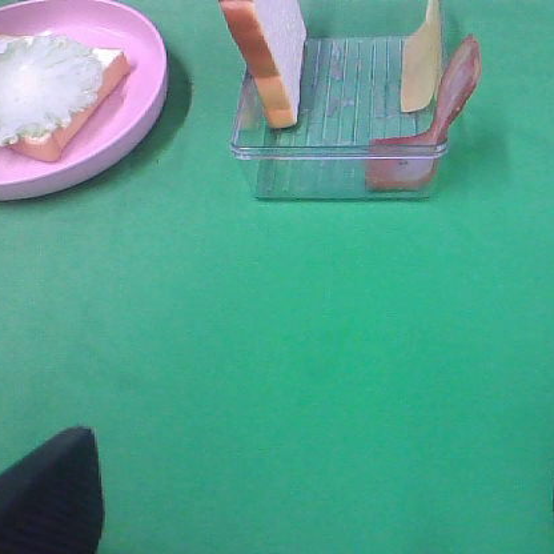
1. How far to the side of the end effector does the bread at (267, 27) lie? Answer in inches. A rough figure will do.
1 in to the left
2. Going by the picture from the wrist, should the gripper shift up or shift down to point at the bread at (267, 27)?
Up
3. distance camera the bread at (267, 27)
Answer in inches. A rough figure will do.
17 in
